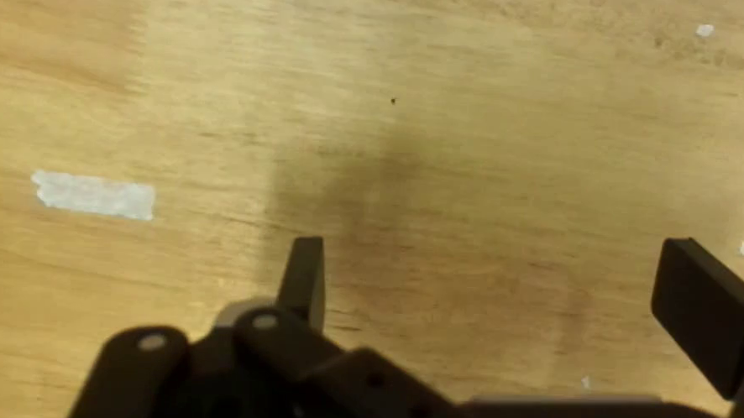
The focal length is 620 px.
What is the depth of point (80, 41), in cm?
19.7
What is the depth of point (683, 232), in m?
0.22
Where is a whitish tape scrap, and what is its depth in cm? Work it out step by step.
Location: (79, 193)
Edge pixels: (38, 187), (153, 203)
Apparent size = √((153 − 38)² + (203 − 187)²) = 116 px
Real size ≈ 3.9 cm
Distance from the camera = focal length × real size / apparent size = 620 × 3.9 / 116 = 20.8 cm
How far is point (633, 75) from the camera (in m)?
0.20
